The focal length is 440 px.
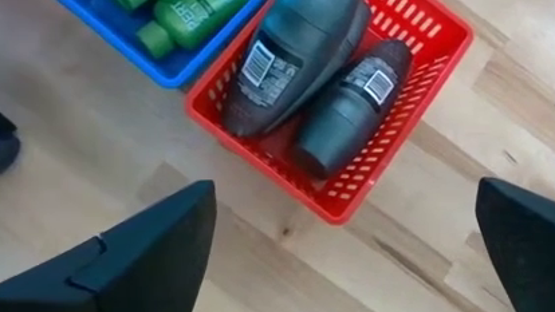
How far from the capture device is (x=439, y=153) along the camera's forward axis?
0.313 metres

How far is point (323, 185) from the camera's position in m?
0.298

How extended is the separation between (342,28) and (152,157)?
152 mm

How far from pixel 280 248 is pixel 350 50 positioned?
139mm

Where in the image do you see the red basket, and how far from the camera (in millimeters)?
[417, 24], 285 millimeters

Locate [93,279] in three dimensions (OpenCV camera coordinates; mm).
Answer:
(-25, 17, 64)

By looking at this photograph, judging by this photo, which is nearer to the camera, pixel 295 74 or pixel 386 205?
pixel 295 74

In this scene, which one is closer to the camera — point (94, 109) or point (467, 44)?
point (467, 44)

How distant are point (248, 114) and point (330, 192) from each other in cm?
7.7

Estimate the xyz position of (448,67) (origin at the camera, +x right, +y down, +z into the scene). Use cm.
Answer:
(10.5, -5.4, 25.8)

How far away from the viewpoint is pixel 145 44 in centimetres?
28.3

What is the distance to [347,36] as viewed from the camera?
269 millimetres

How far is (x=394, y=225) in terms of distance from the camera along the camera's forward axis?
1.002 feet

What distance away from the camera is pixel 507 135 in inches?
12.53

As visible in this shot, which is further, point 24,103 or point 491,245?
point 24,103

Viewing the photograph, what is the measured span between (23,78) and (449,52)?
280 mm

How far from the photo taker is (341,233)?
30.2 centimetres

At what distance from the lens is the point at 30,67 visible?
11.80 inches
